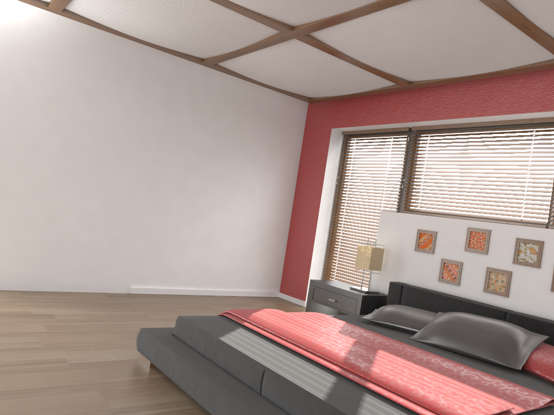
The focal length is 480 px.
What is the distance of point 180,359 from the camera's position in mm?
2483

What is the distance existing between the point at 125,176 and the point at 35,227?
919 mm

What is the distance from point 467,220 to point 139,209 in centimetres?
307

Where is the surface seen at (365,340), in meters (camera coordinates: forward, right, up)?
(2.86, 0.53, -0.80)

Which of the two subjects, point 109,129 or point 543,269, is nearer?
point 543,269

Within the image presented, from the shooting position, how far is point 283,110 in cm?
578

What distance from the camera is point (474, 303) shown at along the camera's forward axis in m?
3.64

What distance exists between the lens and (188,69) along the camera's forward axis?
16.4 feet

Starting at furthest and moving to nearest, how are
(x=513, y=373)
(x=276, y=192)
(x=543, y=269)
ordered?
(x=276, y=192) > (x=543, y=269) > (x=513, y=373)

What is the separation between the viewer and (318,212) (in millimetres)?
5588

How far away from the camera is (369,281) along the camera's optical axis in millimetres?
4436

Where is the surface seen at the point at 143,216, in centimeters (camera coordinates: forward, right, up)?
(484, -134, -9)

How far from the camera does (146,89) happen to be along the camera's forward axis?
4755 millimetres

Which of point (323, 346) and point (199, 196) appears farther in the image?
point (199, 196)

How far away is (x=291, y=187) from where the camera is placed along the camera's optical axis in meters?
5.95

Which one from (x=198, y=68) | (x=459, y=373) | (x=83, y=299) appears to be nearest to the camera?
(x=459, y=373)

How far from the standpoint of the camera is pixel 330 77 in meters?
4.42

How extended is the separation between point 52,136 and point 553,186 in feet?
13.9

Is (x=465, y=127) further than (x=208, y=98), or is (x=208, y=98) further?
(x=208, y=98)

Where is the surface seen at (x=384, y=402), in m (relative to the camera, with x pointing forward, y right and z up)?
(1.94, 0.44, -0.79)

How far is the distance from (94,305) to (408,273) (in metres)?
2.79

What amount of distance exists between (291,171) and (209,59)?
186 cm

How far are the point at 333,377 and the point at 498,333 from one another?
1327 millimetres
